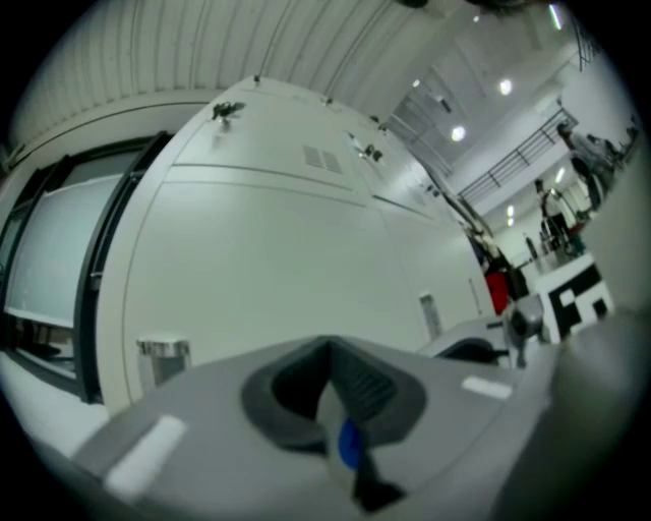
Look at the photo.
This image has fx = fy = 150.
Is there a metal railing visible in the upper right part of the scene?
Yes, there is.
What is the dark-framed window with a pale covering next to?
The dark-framed window is next to a large white panelled structure.
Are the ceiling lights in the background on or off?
They are on.
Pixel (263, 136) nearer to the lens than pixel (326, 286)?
no
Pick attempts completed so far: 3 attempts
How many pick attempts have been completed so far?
So far, 3 attempts have been completed.
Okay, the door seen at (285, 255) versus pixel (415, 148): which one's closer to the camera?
door seen at (285, 255)
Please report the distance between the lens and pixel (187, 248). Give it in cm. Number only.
10
